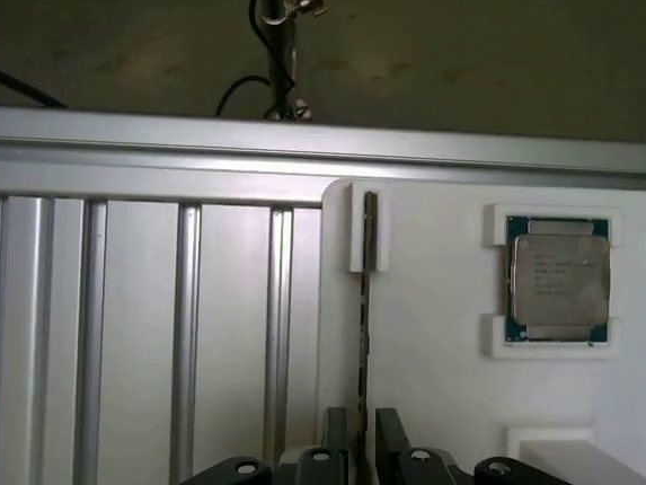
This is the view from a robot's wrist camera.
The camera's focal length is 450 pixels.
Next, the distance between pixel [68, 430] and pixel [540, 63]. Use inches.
I'd say 49.7in.

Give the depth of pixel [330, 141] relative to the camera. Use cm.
Around 19.8cm.

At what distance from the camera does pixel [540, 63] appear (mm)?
It's roughly 1119mm from the lens.

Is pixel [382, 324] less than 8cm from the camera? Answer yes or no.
No.

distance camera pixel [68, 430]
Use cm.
Roughly 18.3cm.

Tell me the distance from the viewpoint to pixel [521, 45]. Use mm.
It's about 1120mm away.

